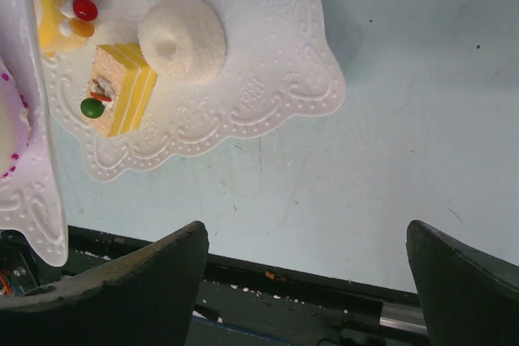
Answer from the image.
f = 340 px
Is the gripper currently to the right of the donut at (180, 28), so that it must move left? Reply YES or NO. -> YES.
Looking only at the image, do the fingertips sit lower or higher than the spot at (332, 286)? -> Higher.
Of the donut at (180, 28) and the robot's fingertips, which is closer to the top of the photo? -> The donut at (180, 28).
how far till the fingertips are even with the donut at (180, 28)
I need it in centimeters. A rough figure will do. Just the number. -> 13
